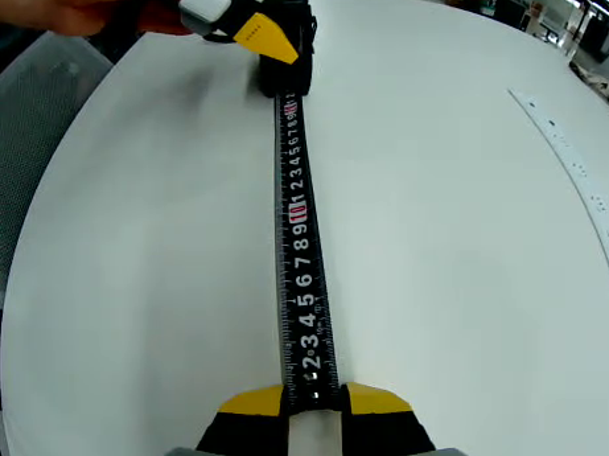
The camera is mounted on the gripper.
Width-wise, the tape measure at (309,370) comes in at 23 mm.
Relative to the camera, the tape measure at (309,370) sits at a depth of 114 mm.
